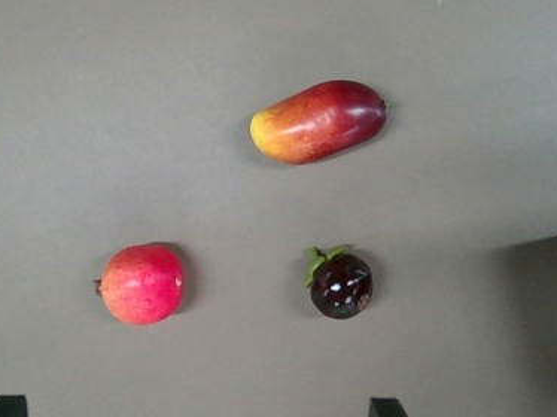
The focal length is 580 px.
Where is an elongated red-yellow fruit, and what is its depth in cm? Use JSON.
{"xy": [329, 116], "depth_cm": 50.2}
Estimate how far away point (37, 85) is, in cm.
59.7
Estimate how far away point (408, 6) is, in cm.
53.8
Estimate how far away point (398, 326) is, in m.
0.57
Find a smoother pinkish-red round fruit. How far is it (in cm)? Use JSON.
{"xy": [142, 283], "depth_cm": 53.0}
